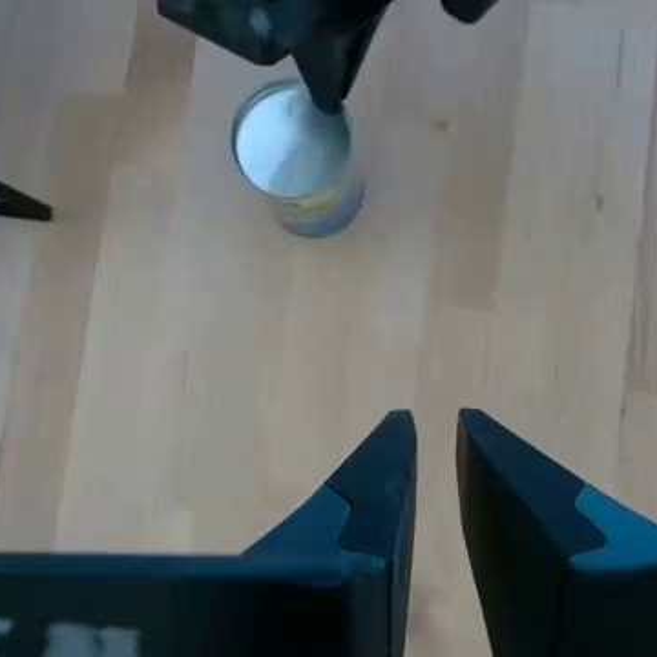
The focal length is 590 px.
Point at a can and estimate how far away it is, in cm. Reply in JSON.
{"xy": [298, 156], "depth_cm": 31.8}
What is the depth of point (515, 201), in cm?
41.3
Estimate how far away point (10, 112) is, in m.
0.426
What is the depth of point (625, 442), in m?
0.402
